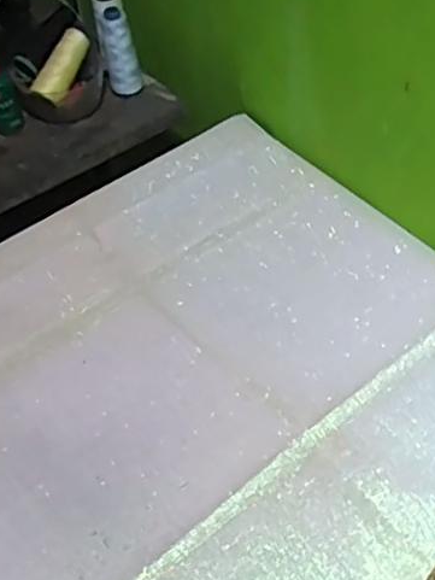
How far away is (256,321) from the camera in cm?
74.8

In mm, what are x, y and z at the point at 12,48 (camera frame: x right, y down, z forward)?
(-315, -370, 1125)

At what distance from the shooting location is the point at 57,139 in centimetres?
99.8

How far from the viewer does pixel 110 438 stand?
0.66 metres

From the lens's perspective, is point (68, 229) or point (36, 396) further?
point (68, 229)

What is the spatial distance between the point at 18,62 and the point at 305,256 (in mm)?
534

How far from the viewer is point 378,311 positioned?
737 millimetres

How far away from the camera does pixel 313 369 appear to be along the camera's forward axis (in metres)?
0.69

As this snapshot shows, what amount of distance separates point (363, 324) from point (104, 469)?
0.31 metres

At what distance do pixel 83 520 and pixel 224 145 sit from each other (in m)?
0.54

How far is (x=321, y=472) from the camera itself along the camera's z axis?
61.2 cm

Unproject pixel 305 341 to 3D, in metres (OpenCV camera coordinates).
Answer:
(0.095, 0.056, 0.721)

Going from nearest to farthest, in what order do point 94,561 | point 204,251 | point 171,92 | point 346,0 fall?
point 94,561, point 346,0, point 204,251, point 171,92

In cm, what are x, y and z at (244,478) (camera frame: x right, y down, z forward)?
(2.4, 17.5, 61.6)

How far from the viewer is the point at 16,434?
2.208 feet

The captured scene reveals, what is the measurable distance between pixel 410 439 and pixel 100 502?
29.5 centimetres

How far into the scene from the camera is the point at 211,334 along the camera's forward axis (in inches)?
29.21

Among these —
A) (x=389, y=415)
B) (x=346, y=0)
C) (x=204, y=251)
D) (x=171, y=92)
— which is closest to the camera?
(x=389, y=415)

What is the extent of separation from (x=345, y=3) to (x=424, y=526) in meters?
0.54

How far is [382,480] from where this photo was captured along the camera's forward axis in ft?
1.97

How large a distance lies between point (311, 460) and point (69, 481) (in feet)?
0.74

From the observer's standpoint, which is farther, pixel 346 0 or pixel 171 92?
pixel 171 92
